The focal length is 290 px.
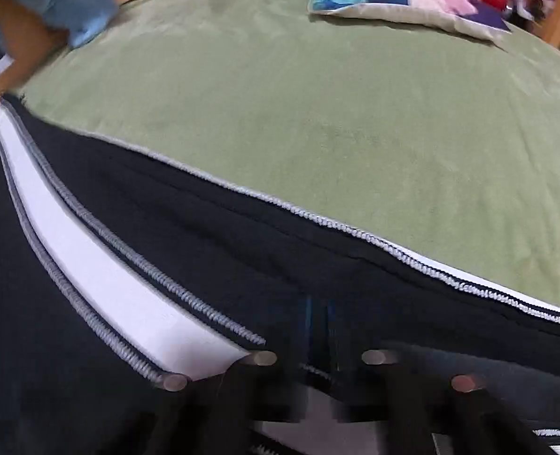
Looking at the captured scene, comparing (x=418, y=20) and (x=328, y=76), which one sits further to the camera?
(x=418, y=20)

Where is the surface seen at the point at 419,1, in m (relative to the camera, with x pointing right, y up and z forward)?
(0.197, 0.347, 0.301)

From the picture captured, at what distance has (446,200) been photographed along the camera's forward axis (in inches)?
6.54

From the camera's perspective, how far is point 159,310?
125mm

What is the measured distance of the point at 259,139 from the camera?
200 mm

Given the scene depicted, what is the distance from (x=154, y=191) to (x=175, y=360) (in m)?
0.10

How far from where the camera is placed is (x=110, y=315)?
12.4cm

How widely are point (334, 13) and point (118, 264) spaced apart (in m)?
0.41

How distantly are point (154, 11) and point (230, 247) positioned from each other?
0.66 metres

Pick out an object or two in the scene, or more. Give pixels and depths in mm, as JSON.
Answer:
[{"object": "pants", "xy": [172, 284], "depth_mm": 131}]

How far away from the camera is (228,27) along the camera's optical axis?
346 mm

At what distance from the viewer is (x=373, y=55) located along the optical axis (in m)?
0.28

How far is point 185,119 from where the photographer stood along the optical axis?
8.65 inches

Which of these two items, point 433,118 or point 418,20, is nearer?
point 433,118

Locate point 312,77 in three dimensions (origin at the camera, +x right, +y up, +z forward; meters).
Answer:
(0.027, 0.143, 0.248)

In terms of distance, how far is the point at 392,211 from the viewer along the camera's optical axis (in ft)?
0.53

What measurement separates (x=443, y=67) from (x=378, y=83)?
0.12 m

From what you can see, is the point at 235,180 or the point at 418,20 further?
the point at 418,20
